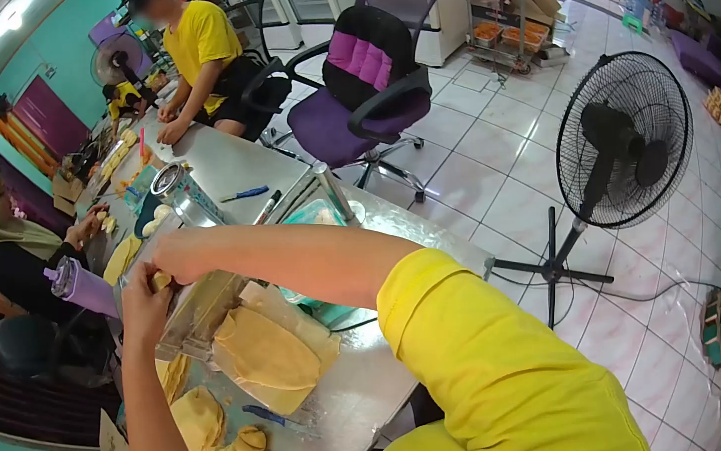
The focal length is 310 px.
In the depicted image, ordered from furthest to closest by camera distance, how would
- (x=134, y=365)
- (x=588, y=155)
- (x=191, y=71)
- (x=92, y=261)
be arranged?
(x=191, y=71) > (x=92, y=261) > (x=588, y=155) > (x=134, y=365)

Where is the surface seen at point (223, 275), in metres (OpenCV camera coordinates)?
(-0.202, 0.071, 0.417)

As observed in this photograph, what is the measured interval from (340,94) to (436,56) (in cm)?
101.2

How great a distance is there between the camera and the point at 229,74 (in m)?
1.110

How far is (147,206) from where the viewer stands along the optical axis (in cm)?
68.2

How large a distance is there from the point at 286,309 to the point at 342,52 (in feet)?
3.228

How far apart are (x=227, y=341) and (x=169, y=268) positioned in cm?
18.9

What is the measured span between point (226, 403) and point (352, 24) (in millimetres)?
1204

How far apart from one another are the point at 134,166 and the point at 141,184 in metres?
0.287

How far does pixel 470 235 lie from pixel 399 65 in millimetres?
701

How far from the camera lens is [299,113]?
1.172 metres

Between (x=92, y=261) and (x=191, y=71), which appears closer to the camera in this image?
(x=92, y=261)

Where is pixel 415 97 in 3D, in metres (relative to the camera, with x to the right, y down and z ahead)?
(0.190, -0.452, 0.998)

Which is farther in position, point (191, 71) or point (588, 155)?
point (191, 71)

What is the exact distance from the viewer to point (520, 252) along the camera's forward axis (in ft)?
3.517

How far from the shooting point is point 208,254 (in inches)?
12.38

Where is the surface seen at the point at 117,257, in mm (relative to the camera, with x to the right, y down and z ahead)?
(-724, 73, 696)

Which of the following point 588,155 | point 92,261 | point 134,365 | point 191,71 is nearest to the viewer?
point 134,365

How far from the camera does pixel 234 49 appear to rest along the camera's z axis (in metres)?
1.028

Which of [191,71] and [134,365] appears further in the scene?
[191,71]

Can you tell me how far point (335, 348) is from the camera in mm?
470

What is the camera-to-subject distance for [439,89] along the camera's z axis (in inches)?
66.40

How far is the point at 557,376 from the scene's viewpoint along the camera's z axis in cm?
12.0
